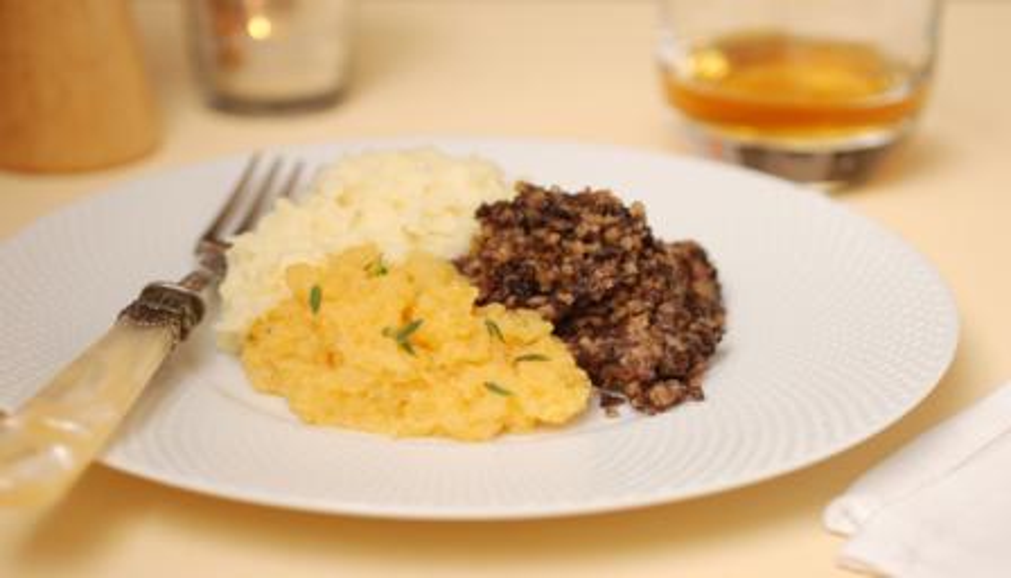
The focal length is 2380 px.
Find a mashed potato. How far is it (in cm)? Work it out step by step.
Position in the image: (409, 351)
Opposite edges: (256, 323), (585, 387)
Apparent span = sqrt((585 - 256)**2 + (387 - 323)**2) = 335 px
True span ~ 8.5 cm
Depth = focal length * true span / apparent span = 2380 * 8.5 / 335 = 60.4 cm
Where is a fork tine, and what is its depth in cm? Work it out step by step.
Position in the image: (233, 199)
Opposite edges: (208, 240), (260, 154)
Apparent span = sqrt((260 - 208)**2 + (240 - 154)**2) = 100 px
True span ~ 3.1 cm
Depth = focal length * true span / apparent span = 2380 * 3.1 / 100 = 73.8 cm
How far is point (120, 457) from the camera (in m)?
0.558
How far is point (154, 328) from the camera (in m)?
0.608
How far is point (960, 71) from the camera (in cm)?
97.2
